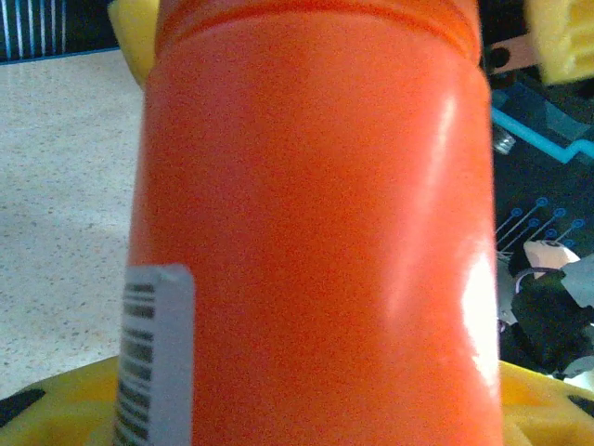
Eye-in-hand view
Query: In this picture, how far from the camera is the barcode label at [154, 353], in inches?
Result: 1.9 in
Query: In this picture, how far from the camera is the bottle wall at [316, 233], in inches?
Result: 1.8 in
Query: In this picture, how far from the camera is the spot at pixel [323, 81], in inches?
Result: 1.9 in
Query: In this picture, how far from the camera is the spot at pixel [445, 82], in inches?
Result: 2.1 in
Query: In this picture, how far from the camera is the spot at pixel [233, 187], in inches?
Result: 1.9 in
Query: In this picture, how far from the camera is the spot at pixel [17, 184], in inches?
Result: 14.2 in
